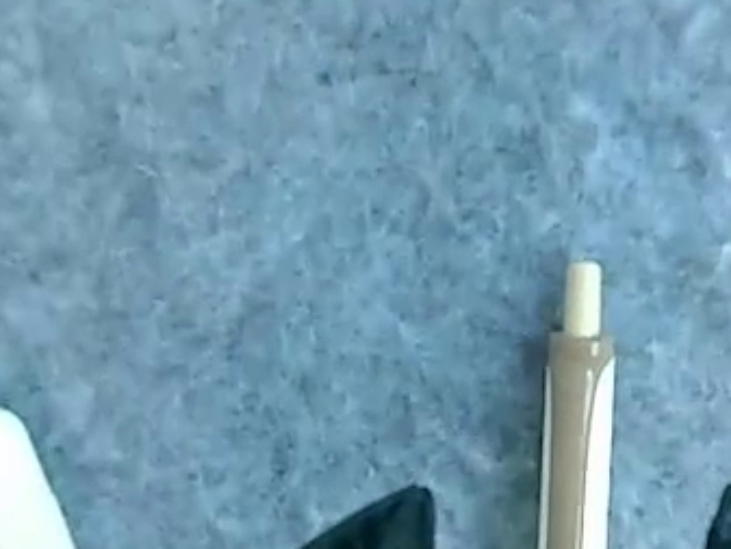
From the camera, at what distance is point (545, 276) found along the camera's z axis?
161mm

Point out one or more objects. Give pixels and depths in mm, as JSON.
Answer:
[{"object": "grey counter", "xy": [434, 31], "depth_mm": 166}]

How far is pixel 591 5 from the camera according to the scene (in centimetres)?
16.5

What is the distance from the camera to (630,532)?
15.5cm

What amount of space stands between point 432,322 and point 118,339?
0.164 feet

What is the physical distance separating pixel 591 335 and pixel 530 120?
3.8 cm

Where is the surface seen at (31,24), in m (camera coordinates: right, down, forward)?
(-0.052, -0.039, 0.169)

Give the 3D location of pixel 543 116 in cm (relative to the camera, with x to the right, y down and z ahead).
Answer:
(3.0, -2.7, 16.4)

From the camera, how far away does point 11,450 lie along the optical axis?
15.4 centimetres

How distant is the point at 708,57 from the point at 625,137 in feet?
0.066

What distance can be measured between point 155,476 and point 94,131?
0.183 ft

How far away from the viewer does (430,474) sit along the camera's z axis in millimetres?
158

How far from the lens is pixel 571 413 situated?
15.3 centimetres

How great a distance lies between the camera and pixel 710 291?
0.521ft

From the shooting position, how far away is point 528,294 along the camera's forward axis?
16.1 cm
